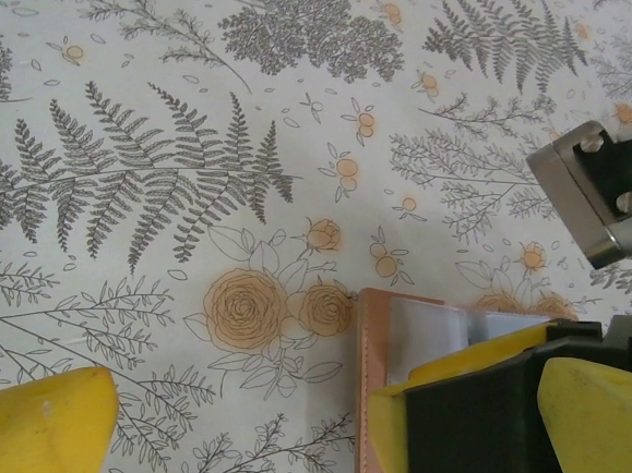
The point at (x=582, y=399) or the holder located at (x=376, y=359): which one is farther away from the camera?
the holder located at (x=376, y=359)
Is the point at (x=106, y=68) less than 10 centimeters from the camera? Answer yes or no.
no
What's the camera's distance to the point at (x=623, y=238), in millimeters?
117 millimeters
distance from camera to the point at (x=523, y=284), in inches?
10.3 inches
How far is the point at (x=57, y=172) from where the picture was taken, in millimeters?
200 millimeters
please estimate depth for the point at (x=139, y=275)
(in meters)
0.198 meters
